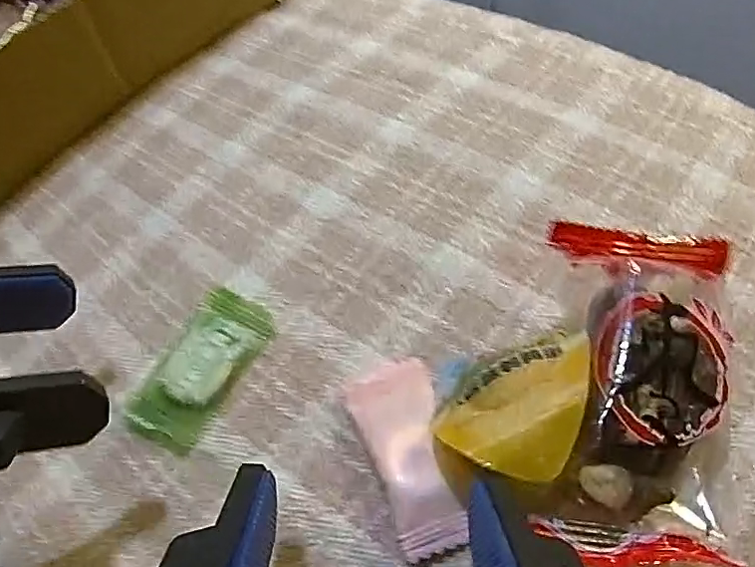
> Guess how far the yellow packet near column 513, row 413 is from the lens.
12.2 cm
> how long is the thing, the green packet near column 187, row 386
4.8 cm
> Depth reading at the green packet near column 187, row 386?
16.3 cm
